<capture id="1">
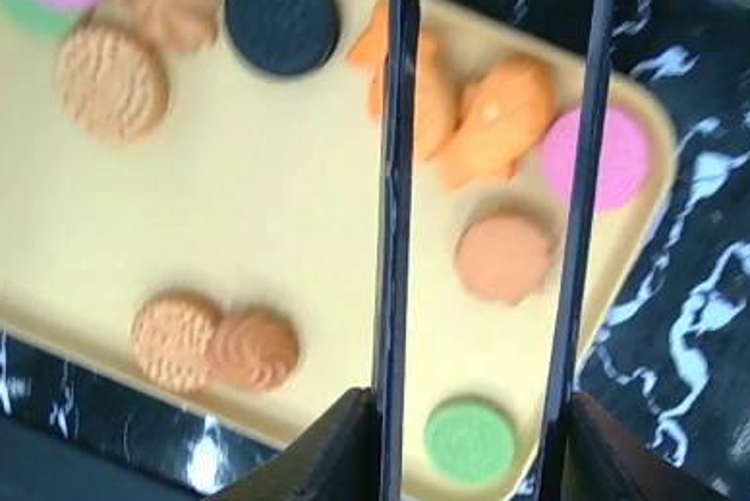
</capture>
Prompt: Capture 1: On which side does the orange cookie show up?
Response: Left.

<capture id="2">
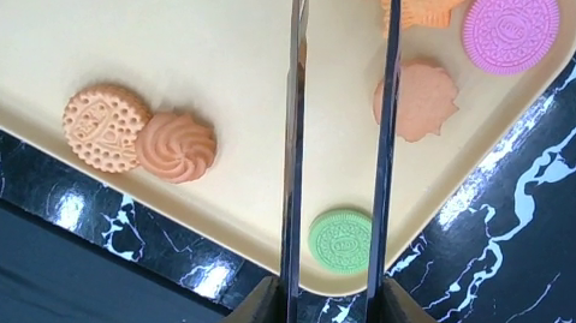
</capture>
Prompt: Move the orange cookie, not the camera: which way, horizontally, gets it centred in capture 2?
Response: Right.

